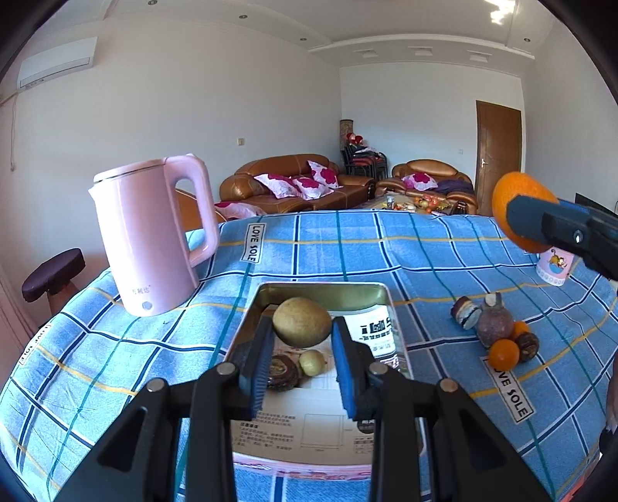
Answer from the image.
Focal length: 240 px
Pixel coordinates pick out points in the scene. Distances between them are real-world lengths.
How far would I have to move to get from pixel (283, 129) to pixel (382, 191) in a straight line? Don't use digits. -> One hundred sixty-five centimetres.
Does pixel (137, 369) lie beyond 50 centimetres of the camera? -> No.
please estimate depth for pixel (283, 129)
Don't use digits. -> Two hundred ninety centimetres.
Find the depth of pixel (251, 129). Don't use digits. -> Two hundred fifty centimetres.
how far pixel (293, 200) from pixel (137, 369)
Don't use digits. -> Two hundred seven centimetres.
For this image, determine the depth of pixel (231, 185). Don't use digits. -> Two hundred twenty-nine centimetres.
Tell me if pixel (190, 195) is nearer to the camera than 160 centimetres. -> Yes.
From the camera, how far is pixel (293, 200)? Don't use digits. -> Two hundred fourteen centimetres.
